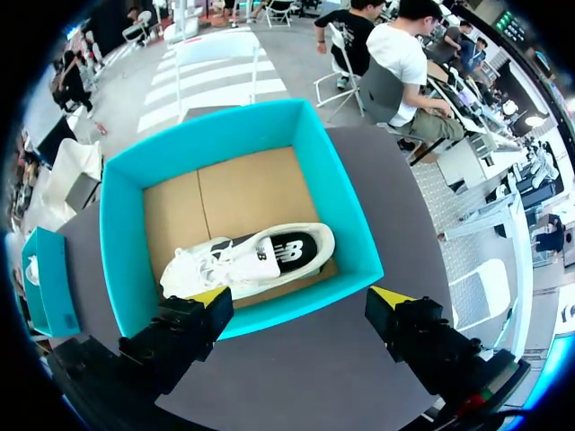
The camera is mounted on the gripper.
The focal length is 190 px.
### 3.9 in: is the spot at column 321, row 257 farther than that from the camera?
Yes

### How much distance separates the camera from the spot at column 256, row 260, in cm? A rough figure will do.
Approximately 23 cm.

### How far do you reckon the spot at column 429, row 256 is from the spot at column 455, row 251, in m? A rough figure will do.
The distance is about 1.54 m.

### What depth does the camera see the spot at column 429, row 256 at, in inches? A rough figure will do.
Depth: 16 in.

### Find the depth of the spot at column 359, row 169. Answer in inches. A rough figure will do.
That's 17 in.

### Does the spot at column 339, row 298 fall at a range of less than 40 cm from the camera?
Yes

